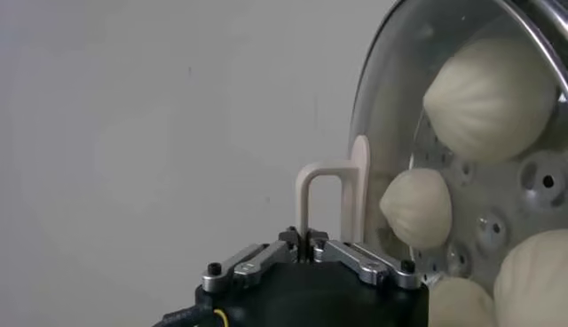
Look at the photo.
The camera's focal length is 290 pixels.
how far is the spot at (98, 73) from the spot at (119, 267) in real life
About 35.5 cm.

I want the one farther from the camera, the spot at (27, 166) or the spot at (481, 247).
The spot at (27, 166).

In this image, which is closer: the spot at (531, 294) or the spot at (98, 73)?
The spot at (531, 294).

